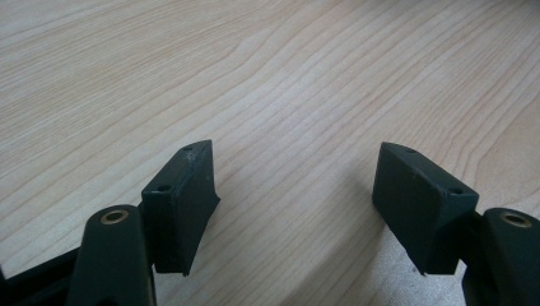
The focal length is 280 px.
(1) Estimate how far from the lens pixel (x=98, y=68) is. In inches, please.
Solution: approximately 5.4 in
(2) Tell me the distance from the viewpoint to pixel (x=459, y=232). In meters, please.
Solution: approximately 0.065 m
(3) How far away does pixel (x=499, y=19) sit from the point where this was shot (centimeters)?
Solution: approximately 15.7 cm
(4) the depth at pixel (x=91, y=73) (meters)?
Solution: approximately 0.135 m
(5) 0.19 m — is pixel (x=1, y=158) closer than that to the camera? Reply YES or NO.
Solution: YES
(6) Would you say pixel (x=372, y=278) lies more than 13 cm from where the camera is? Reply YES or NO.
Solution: NO
